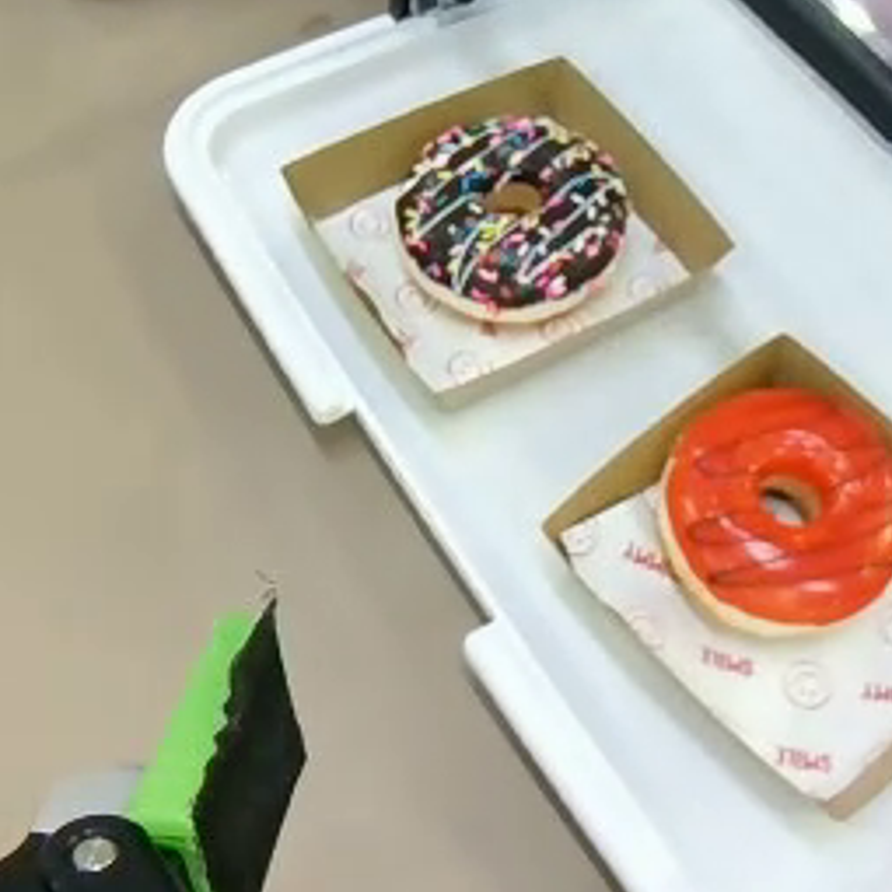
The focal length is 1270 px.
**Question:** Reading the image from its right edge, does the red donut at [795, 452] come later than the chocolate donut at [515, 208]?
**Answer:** no

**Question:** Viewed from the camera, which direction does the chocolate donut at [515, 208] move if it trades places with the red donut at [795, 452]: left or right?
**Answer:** right

